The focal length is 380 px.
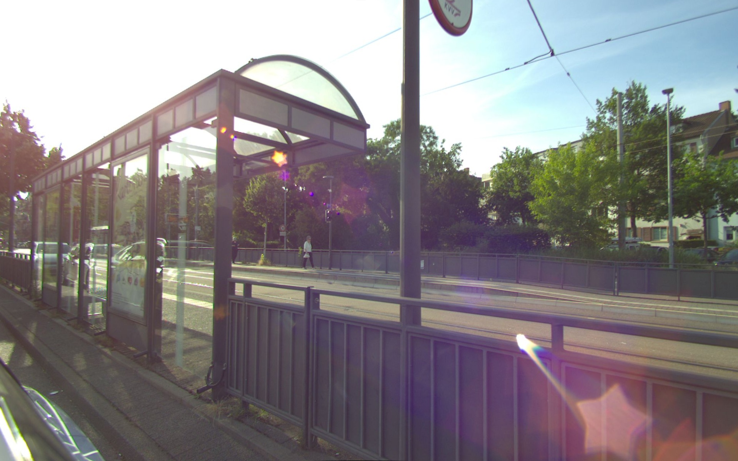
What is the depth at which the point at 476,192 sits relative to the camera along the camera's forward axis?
116 feet

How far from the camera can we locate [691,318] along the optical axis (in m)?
7.88

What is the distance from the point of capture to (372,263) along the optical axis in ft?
57.3

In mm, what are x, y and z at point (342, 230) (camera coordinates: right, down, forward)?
(-1841, 93, 33403)

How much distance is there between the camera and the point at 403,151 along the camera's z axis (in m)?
1.90

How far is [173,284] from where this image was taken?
14670 mm

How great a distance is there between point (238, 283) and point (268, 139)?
11.6 meters

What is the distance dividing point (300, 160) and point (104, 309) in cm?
461

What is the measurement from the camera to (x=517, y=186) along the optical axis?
2944 cm

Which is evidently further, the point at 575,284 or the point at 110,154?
the point at 575,284

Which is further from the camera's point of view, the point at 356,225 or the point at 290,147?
the point at 356,225

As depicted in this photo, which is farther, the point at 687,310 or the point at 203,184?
the point at 687,310

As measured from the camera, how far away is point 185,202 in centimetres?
352

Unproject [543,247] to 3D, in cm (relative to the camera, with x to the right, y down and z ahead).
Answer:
(1117, 110, 2378)

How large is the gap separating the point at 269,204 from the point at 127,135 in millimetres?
17931

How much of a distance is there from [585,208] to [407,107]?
24.7 m

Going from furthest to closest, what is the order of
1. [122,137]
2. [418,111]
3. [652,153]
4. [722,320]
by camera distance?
[652,153] > [722,320] > [122,137] > [418,111]

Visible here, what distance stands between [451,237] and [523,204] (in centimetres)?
681

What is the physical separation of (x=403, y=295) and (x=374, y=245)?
20.2m

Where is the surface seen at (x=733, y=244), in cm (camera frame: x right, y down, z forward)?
(3594, 144, 3727)

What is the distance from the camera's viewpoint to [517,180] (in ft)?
101

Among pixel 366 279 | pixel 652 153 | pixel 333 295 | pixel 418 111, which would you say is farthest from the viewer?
pixel 652 153

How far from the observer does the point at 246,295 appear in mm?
11628
